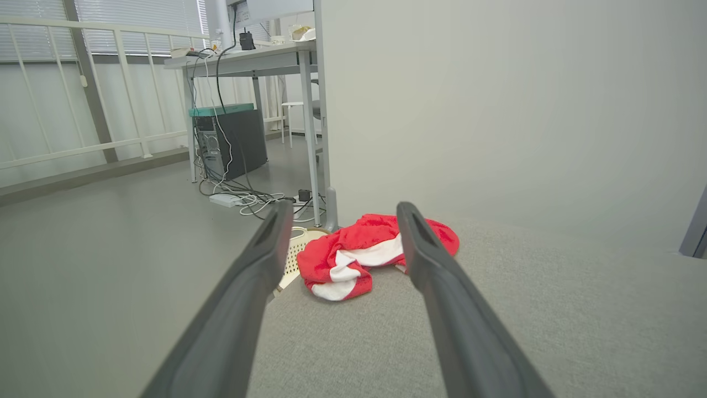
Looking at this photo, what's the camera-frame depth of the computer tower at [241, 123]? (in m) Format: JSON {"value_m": 1.924}
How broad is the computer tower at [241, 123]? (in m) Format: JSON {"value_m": 0.472}
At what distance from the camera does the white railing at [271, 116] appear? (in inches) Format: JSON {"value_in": 133.7}
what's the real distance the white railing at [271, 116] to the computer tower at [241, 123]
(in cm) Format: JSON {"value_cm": 155.8}
